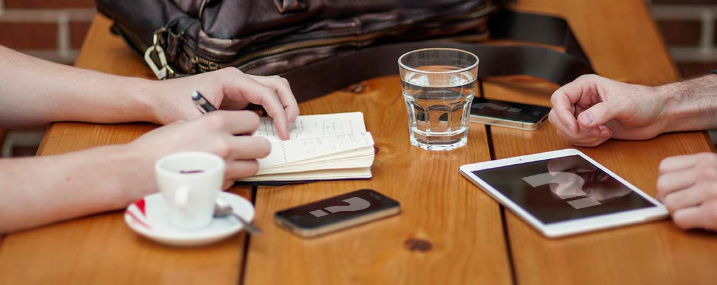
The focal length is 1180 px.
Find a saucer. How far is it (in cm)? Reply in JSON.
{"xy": [168, 234], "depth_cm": 99.0}
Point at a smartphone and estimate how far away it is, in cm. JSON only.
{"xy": [337, 213], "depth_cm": 105.4}
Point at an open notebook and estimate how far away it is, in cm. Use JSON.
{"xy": [317, 149], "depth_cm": 114.0}
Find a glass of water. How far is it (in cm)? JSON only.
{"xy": [438, 95], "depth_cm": 119.3}
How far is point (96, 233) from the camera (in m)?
1.030
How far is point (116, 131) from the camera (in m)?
1.253
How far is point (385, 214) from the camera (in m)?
1.060
